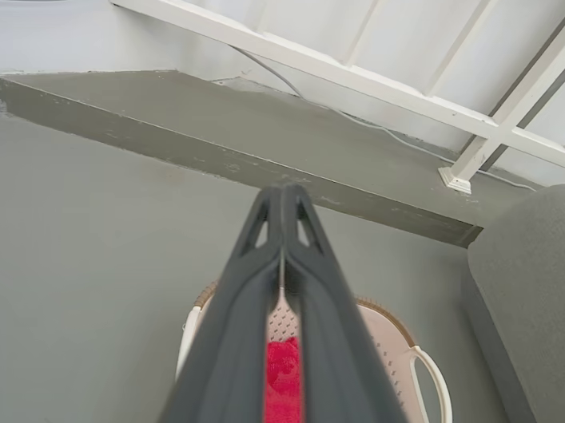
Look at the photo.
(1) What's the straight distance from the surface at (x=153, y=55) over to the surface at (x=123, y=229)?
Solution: They're about 41.7 cm apart.
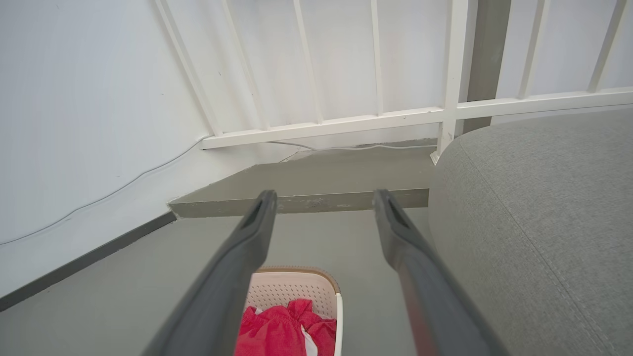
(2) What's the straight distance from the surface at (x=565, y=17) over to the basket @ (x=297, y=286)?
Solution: They're about 103.1 cm apart.
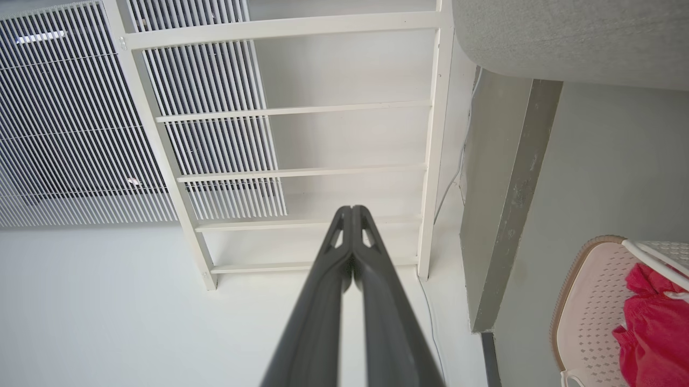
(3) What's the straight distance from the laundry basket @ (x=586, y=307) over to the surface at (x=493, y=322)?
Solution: They're about 57.3 cm apart.
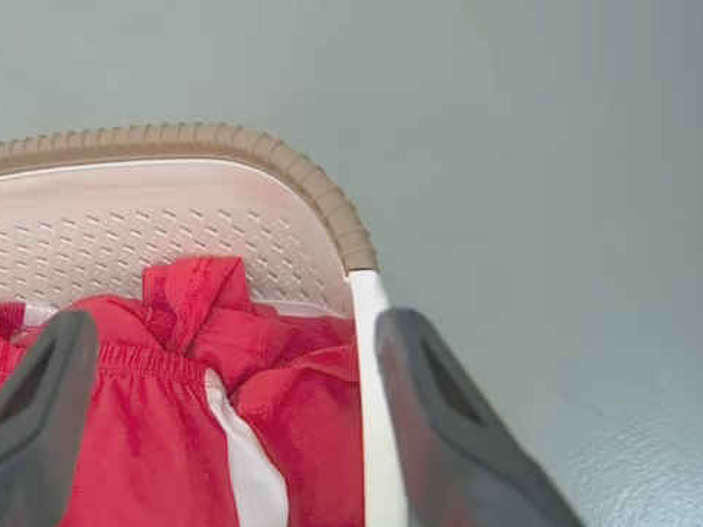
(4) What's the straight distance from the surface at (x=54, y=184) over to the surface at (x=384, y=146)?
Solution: They're about 15.2 cm apart.
